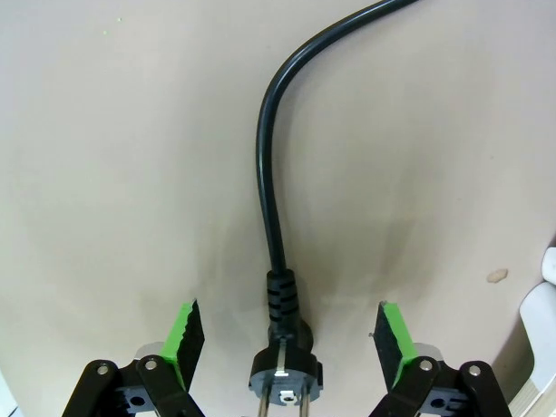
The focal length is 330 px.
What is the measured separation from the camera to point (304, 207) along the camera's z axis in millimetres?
150

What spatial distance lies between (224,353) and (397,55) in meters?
0.181

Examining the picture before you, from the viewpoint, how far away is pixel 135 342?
17.6cm

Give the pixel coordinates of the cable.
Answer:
(263,176)

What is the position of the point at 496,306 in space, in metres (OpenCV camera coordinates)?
(0.139, 0.061, 0.171)

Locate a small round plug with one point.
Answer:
(282,368)

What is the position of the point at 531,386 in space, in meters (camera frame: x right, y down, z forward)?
(0.161, 0.111, 0.141)

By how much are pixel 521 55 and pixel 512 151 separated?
0.052 m

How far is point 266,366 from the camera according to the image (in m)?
0.139

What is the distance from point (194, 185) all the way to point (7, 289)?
0.162 m

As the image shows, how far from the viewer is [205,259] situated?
15.8 centimetres

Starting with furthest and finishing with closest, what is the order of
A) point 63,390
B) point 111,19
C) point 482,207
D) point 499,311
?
point 63,390 > point 499,311 > point 482,207 > point 111,19

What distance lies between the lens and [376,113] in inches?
5.37

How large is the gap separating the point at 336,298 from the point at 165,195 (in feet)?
0.328

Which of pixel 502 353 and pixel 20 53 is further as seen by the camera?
pixel 502 353

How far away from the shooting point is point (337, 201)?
149mm

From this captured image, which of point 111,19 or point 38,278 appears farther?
point 38,278

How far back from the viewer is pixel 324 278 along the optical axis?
6.36 inches

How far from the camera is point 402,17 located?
0.122 meters
